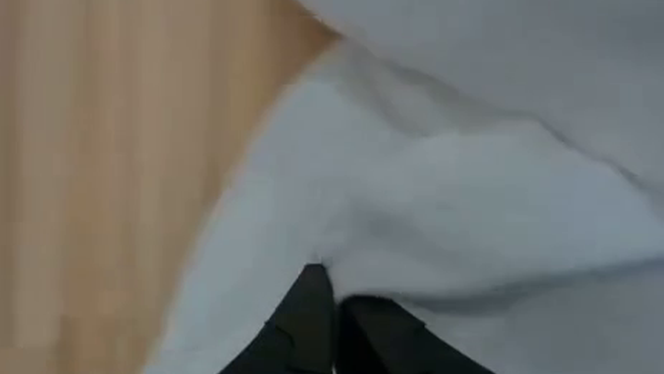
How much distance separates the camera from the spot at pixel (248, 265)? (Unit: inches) About 6.7 inches from the camera.
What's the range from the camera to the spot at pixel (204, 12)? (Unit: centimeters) 18.7 centimeters or so.
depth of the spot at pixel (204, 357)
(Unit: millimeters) Approximately 167 millimeters.
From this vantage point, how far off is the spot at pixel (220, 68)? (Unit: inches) The spot at pixel (220, 68) sits about 7.2 inches away.
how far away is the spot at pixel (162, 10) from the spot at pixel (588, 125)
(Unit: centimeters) Roughly 16.5 centimeters in a straight line.
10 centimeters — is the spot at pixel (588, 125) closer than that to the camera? no
